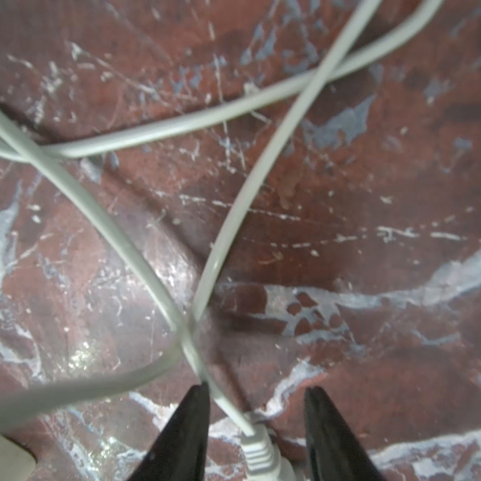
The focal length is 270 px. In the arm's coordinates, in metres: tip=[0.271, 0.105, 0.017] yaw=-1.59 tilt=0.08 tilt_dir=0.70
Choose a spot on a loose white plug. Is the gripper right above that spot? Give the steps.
Loose white plug: at (259, 454)
Going straight down, the gripper lands at: (257, 366)
Gap right in the image ≈ 0.002 m
Gap up in the image ≈ -0.044 m
Image right, in the arm's axes = (cos(yaw), sin(yaw)) = (cos(-1.59), sin(-1.59)) = (-0.019, -1.000)
Image up, in the arm's axes = (-sin(yaw), cos(yaw)) = (1.000, -0.019)
Move = gap right · image right + gap up · image up = 0.002 · (-0.019, -1.000) + (-0.044) · (1.000, -0.019) = (-0.044, -0.001) m
New position = tip + move = (0.271, 0.105) + (-0.044, -0.001) = (0.227, 0.104) m
Length of the move = √((-0.044)² + (-0.001)²) = 0.044 m
Lined up (within 0.02 m)? 0.044 ≥ 0.02, so no
